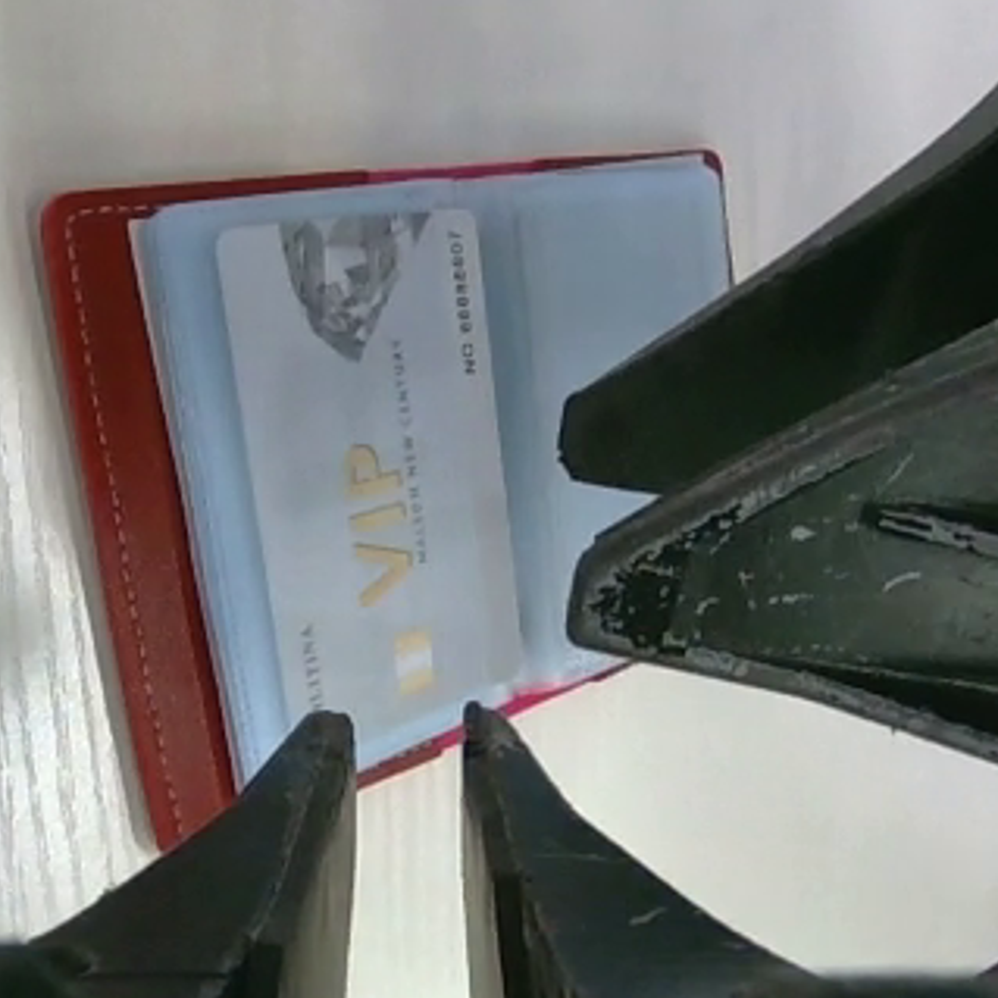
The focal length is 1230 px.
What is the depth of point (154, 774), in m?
0.190
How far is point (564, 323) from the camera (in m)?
0.234
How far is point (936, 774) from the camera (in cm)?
36.1
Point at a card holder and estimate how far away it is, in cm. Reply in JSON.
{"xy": [602, 251], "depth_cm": 23.8}
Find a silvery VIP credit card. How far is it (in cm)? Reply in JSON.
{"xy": [358, 314], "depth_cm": 20.1}
